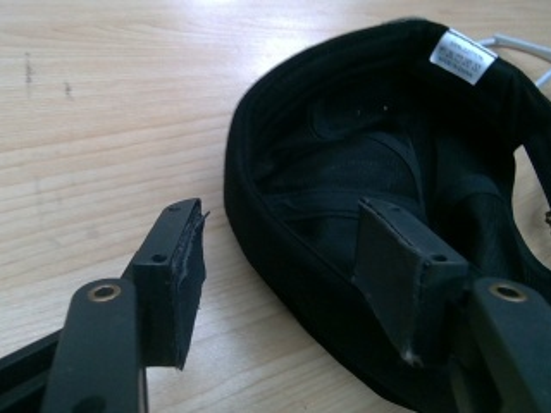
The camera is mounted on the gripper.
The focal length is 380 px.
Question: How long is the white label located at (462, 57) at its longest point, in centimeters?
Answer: About 3 cm

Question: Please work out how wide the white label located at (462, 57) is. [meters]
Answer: About 0.02 m

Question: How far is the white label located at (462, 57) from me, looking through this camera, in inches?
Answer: About 8 in

